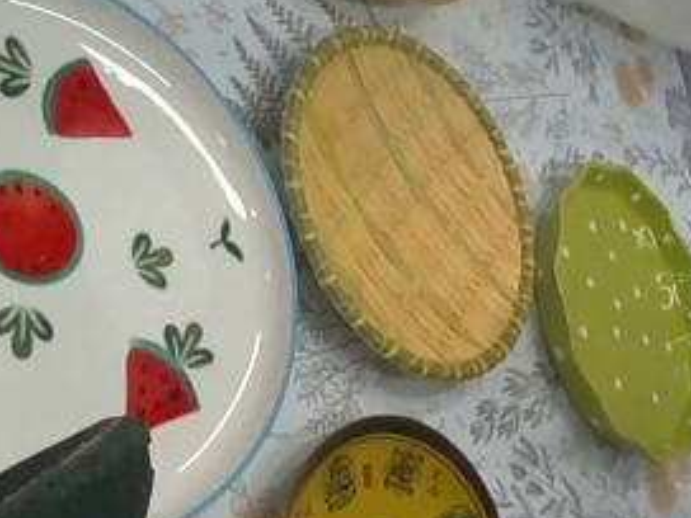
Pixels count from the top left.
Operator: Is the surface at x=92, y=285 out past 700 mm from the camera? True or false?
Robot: false
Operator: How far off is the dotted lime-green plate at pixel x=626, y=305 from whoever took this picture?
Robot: 63.8 cm
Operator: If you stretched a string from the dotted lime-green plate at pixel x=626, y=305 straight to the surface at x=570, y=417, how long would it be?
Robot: 10.7 cm
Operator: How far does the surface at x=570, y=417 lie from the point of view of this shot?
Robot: 56.9 cm
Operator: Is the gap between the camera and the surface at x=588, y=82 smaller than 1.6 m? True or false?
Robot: true
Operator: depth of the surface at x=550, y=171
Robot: 62.6 cm
